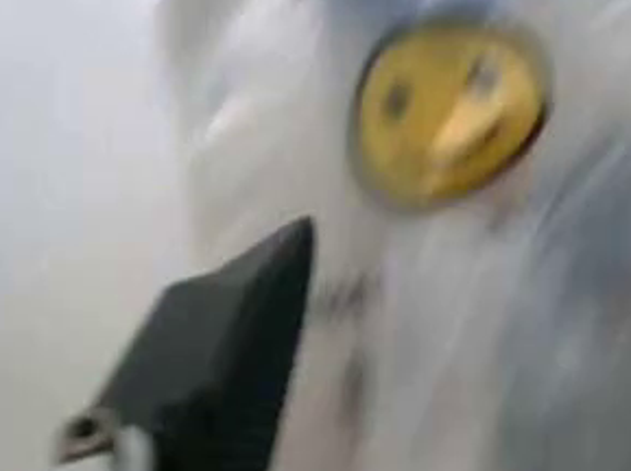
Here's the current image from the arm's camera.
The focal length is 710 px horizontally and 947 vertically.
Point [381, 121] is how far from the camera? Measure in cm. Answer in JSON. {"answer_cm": 41.6}
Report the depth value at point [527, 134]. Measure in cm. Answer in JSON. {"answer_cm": 42.3}
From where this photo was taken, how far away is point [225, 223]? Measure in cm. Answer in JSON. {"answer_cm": 41.1}
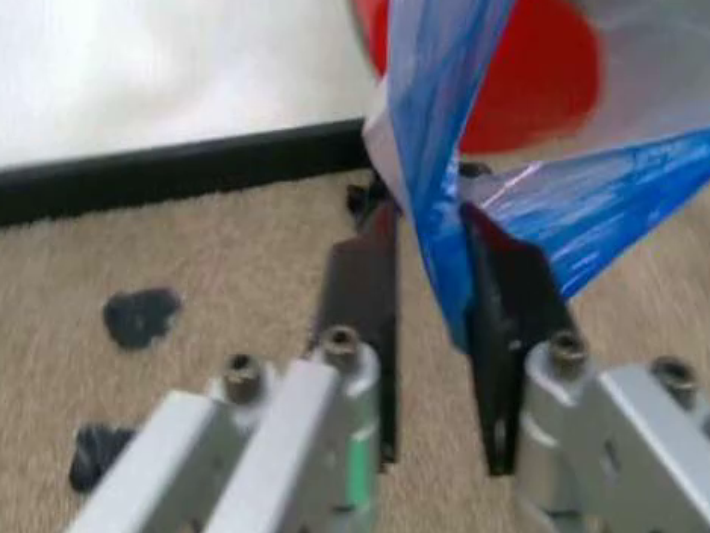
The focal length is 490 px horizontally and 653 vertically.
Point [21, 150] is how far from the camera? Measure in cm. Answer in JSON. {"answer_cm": 43.7}
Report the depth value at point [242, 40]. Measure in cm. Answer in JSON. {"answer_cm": 43.2}
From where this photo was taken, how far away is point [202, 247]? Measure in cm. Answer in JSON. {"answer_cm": 48.7}
